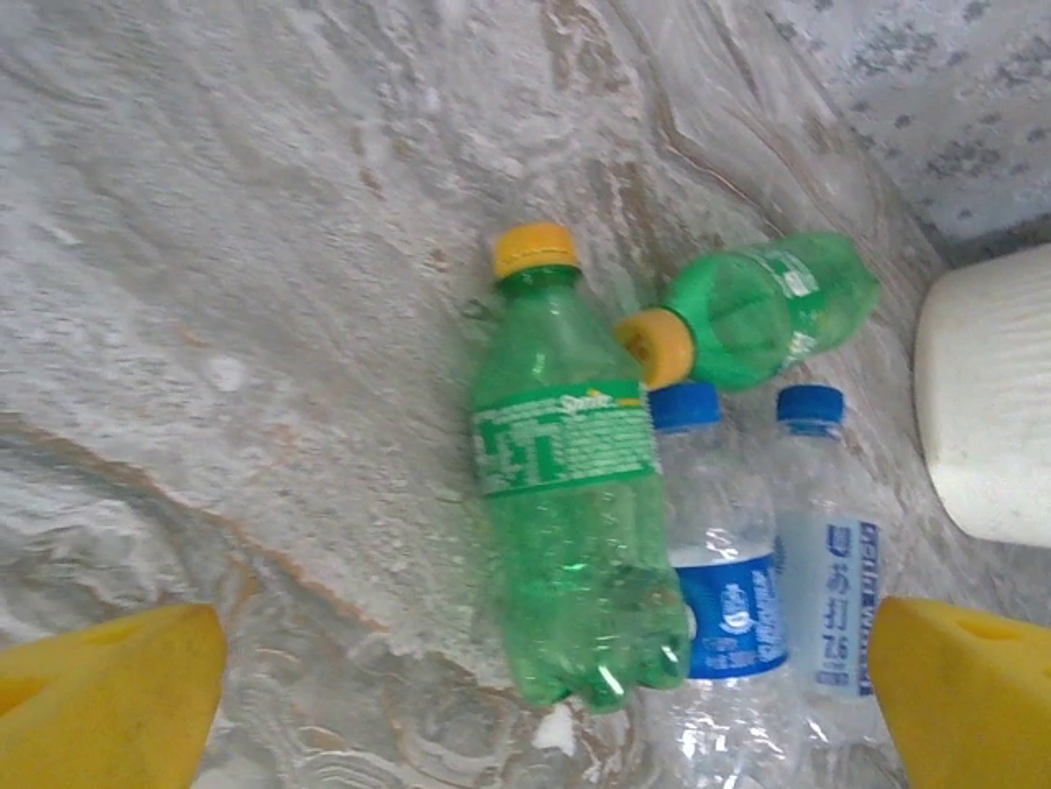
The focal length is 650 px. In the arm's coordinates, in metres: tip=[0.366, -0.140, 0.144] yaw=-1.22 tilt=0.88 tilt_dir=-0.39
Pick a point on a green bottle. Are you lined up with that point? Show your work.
Green bottle: pixel (596, 628)
Spot straight below the gripper: (274, 566)
Error right in the image ≈ 0.076 m
Error up in the image ≈ -0.017 m
Image right, in the arm's axes = (cos(yaw), sin(yaw)) = (cos(-1.22), sin(-1.22)) = (0.344, -0.939)
Image up, in the arm's axes = (-sin(yaw), cos(yaw)) = (0.939, 0.344)
Move = error right × image right + error up × image up = 0.076 × (0.344, -0.939) + (-0.017) × (0.939, 0.344) = (0.010, -0.077) m
New position = tip + move = (0.366, -0.140) + (0.010, -0.077) = (0.376, -0.217) m
Distance to move = √(0.010² + (-0.077)²) = 0.078 m
Lined up (within 0.02 m)? 0.078 ≥ 0.02, so no
